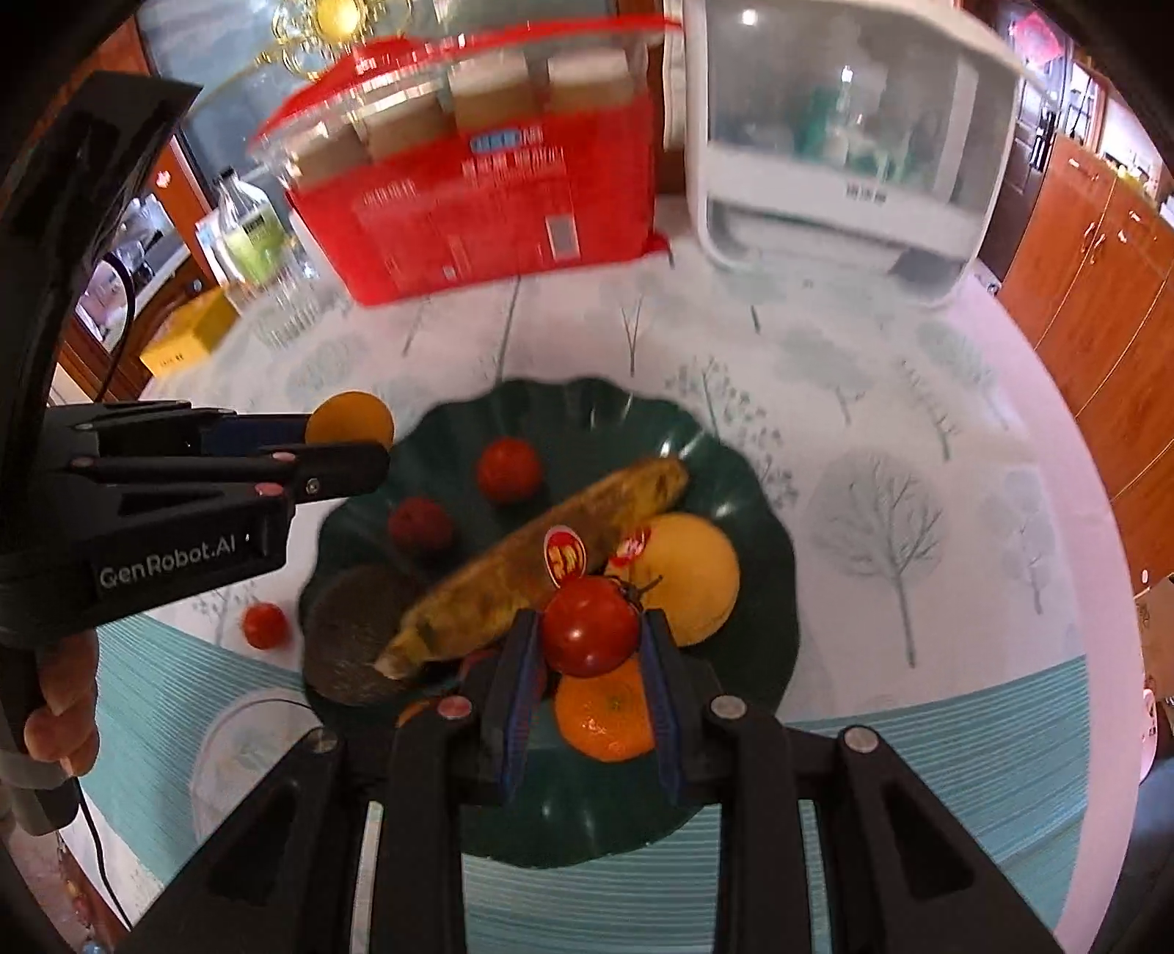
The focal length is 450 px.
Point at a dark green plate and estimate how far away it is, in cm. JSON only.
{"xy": [577, 809], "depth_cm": 15.1}
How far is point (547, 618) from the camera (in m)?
0.11
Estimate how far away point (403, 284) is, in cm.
33.4
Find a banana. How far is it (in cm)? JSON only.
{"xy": [470, 607], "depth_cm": 15.3}
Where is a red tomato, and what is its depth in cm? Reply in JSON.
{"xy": [588, 621], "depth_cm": 10.9}
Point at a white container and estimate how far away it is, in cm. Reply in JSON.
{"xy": [886, 177], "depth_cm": 19.7}
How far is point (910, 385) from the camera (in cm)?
25.1
